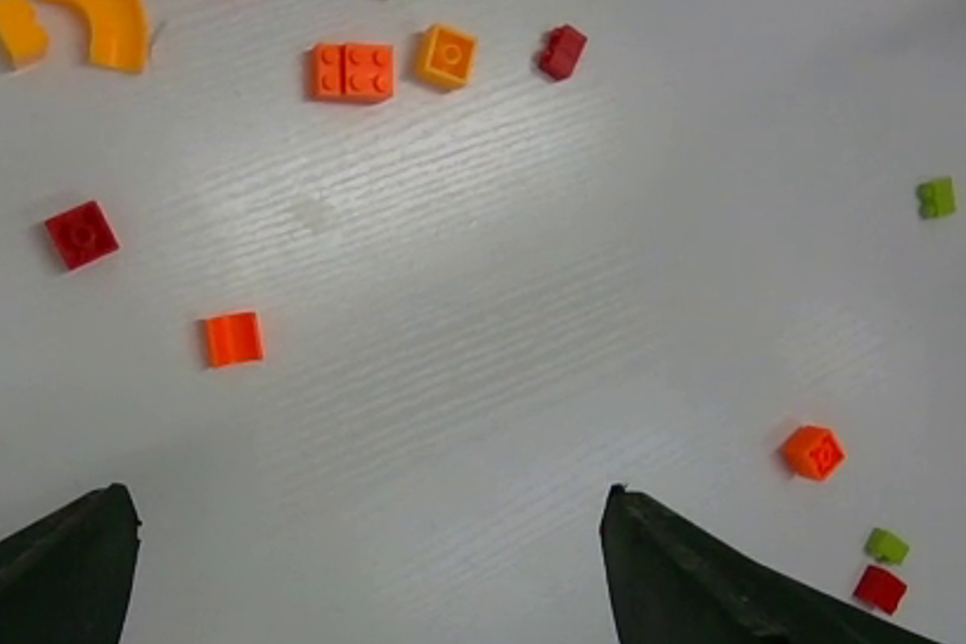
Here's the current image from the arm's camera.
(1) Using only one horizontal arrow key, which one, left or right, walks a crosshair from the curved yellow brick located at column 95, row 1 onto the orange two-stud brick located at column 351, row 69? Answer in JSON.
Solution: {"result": "right"}
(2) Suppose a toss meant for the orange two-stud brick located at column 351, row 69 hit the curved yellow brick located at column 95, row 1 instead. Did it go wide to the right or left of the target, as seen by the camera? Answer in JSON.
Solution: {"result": "left"}
